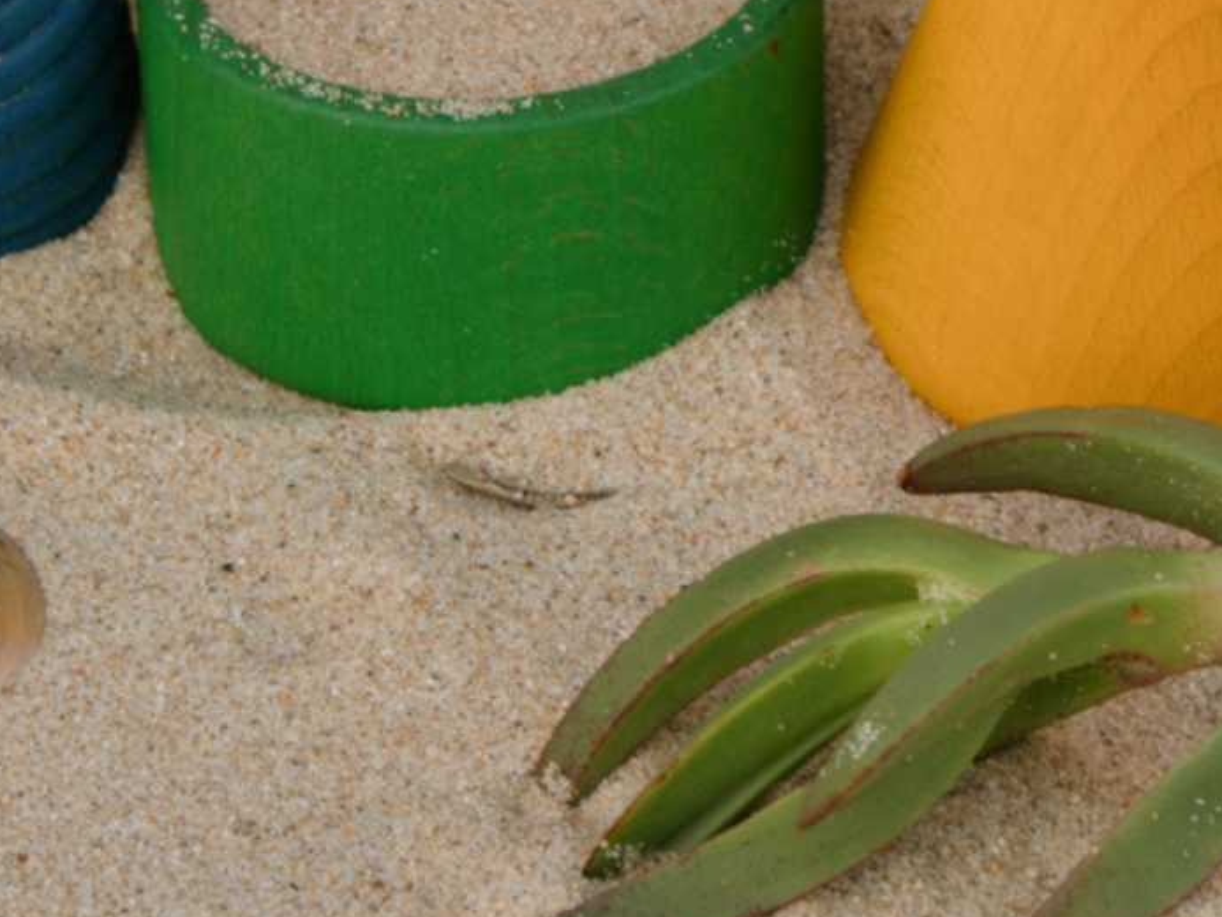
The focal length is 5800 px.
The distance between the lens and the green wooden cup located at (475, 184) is 59.6 cm.
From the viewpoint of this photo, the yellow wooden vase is 59.4 cm away.
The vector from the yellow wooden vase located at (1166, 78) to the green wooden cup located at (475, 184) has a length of 7.2 cm.
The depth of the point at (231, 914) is 55.7 cm.
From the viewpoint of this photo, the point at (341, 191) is 59.7 cm away.
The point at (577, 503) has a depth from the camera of 60.5 cm.
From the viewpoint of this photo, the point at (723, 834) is 55.4 cm away.
